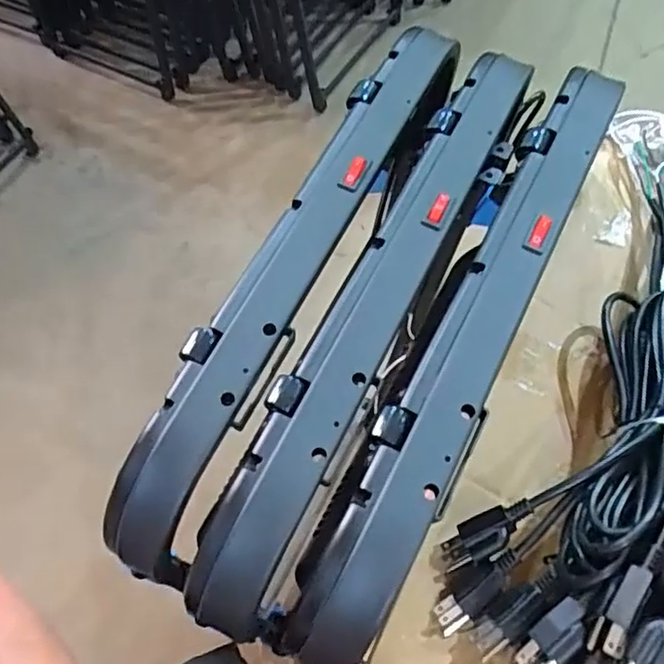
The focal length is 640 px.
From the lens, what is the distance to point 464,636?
42.5 cm

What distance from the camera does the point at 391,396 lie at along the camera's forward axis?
37.5 cm

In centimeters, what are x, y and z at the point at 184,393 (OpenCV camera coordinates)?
(-8.6, 3.6, 37.6)

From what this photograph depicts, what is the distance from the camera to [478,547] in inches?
16.90

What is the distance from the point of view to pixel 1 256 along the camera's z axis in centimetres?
179.0

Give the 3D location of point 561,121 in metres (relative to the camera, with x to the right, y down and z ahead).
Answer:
(0.163, -0.149, 0.455)

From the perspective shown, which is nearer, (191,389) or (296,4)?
(191,389)

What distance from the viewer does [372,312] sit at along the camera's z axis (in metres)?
0.39

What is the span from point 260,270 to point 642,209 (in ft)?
1.20

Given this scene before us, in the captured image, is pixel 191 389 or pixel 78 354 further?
pixel 78 354

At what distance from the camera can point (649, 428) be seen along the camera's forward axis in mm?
424

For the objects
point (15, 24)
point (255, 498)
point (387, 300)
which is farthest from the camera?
point (15, 24)

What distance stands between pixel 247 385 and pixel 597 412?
11.27 inches

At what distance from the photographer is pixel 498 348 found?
1.240 feet

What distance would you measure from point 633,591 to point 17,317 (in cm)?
166.9

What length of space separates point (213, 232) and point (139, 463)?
4.754 ft

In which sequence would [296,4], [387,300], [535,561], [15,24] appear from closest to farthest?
1. [387,300]
2. [535,561]
3. [296,4]
4. [15,24]

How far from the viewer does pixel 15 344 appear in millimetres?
1671

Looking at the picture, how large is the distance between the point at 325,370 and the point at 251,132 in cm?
165.8

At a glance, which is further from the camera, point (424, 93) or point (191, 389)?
point (424, 93)

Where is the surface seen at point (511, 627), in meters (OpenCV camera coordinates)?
(0.111, 0.183, 0.398)

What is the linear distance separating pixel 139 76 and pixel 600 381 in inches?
74.98

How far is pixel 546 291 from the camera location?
53.3 centimetres
